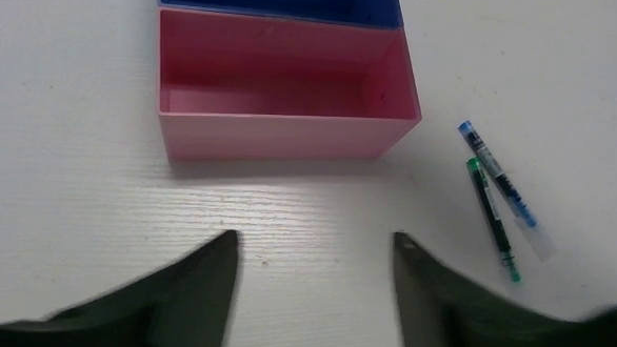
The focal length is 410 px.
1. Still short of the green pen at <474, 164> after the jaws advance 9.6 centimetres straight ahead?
yep
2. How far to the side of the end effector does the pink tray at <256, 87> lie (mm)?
Roughly 54 millimetres left for the pink tray at <256, 87>.
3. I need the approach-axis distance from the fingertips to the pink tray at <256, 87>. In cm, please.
The pink tray at <256, 87>: 19.3 centimetres.
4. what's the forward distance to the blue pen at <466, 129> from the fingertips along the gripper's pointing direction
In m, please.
Something like 0.202 metres.
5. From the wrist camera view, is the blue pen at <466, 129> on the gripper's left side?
nope
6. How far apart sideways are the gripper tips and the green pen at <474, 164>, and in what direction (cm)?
About 13.3 centimetres right.
